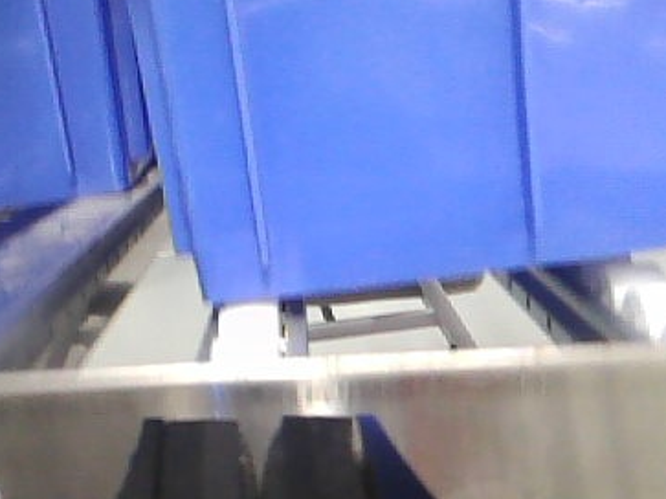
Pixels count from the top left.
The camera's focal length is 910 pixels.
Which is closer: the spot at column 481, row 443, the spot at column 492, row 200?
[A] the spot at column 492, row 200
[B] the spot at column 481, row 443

B

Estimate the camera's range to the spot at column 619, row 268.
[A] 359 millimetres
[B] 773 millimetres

A

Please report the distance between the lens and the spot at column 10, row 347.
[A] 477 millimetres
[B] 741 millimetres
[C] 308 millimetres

C

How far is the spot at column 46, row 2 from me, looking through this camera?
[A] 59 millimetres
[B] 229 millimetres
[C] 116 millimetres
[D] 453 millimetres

D

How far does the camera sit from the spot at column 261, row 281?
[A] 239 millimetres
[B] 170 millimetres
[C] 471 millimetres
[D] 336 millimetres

D

